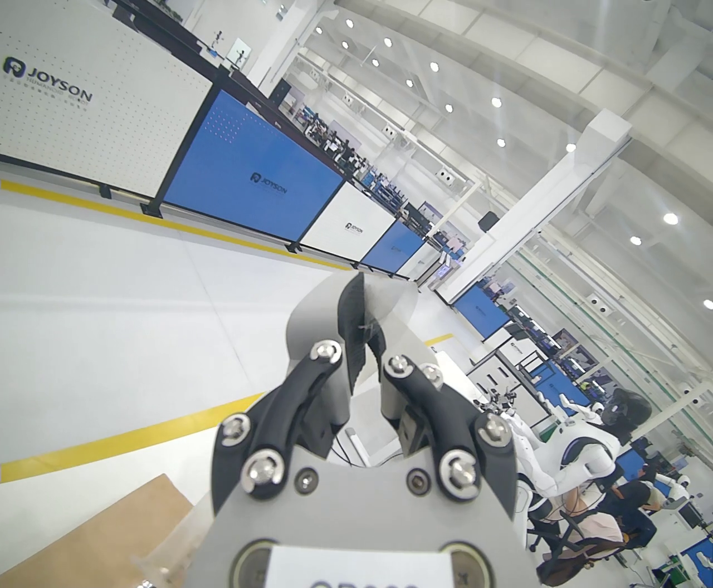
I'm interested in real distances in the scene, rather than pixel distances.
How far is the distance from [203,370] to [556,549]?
266.1cm

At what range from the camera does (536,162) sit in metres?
5.879

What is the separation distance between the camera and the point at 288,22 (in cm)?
535.6

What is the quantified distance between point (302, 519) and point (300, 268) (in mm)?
3162

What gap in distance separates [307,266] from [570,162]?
5.358 meters

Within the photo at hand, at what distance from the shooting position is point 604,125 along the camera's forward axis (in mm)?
3997

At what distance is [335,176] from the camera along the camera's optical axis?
9.053 feet

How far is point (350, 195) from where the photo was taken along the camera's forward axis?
309.7 cm

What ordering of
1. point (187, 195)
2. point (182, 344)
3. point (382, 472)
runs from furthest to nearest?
1. point (187, 195)
2. point (182, 344)
3. point (382, 472)

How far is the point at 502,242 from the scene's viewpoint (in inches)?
231.38

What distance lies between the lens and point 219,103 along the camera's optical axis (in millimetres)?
1722

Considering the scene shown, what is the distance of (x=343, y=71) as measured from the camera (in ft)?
21.649

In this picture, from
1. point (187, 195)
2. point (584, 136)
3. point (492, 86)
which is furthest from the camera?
point (492, 86)

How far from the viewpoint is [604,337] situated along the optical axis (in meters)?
6.245

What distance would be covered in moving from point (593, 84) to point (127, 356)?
6.958 meters

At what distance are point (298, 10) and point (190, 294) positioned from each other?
7.058 m

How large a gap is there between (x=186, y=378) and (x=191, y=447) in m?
0.879

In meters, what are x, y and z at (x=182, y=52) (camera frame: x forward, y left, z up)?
(1.412, 1.050, 1.393)

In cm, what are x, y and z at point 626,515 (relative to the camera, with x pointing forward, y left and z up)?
(270.9, -310.9, -263.2)

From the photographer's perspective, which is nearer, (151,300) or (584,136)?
(151,300)

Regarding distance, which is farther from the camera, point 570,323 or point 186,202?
point 570,323

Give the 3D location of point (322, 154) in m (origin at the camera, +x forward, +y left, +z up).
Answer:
(2.491, 0.389, 1.324)
